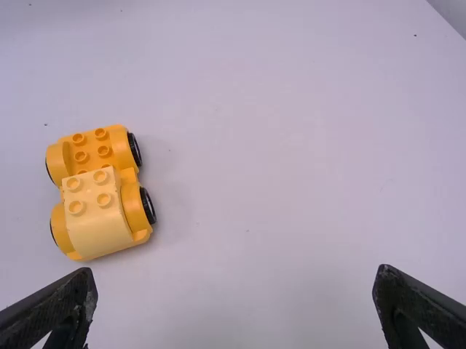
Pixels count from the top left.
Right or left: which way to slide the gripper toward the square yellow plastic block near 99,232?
Left
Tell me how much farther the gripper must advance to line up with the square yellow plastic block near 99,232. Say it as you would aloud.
Seven centimetres
